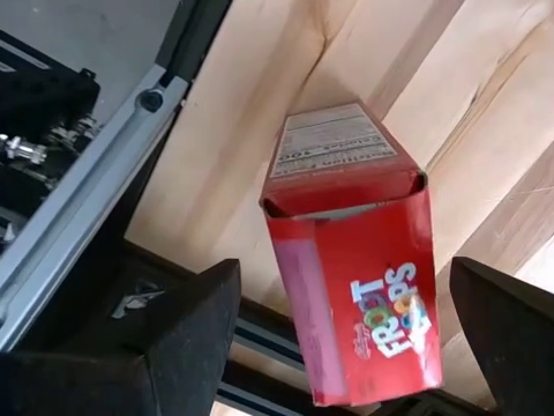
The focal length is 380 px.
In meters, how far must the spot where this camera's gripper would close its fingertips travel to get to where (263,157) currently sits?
0.119

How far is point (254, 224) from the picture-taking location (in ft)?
0.756

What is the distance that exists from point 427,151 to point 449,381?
0.589 ft

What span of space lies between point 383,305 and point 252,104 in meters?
0.140

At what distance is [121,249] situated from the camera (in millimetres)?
237

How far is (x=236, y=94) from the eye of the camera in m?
0.201

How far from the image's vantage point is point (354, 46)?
18.5 centimetres

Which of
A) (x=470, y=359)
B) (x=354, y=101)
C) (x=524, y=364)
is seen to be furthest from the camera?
(x=470, y=359)

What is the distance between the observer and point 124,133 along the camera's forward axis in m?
0.178

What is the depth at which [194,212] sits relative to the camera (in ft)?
0.754

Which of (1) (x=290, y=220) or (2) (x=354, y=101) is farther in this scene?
(2) (x=354, y=101)

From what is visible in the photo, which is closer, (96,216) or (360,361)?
(360,361)

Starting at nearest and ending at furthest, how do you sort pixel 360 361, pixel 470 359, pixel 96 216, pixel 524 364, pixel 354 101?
pixel 524 364, pixel 360 361, pixel 96 216, pixel 354 101, pixel 470 359

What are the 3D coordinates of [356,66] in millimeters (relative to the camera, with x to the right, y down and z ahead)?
(41, -72, 189)

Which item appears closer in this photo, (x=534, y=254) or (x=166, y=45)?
(x=166, y=45)

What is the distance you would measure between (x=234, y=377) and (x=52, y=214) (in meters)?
0.172

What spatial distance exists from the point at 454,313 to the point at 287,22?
0.208 meters

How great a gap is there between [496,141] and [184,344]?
0.197 m

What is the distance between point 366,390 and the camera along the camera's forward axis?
106mm

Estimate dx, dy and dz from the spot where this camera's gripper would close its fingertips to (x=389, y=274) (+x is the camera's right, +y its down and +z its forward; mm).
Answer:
(7, -3, -17)

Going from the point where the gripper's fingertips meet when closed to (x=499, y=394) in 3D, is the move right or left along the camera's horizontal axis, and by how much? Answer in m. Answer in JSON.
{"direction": "right", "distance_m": 0.029}

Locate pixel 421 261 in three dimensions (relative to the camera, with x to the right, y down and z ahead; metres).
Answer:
(0.036, 0.013, 0.089)

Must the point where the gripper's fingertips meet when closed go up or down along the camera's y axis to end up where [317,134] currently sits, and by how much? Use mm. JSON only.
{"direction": "up", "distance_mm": 46}

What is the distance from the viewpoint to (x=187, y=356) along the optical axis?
7.4 centimetres

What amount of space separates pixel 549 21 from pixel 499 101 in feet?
0.139

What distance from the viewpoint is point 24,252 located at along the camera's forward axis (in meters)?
0.154

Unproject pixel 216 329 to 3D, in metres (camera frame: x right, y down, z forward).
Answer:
(-0.014, 0.028, 0.088)
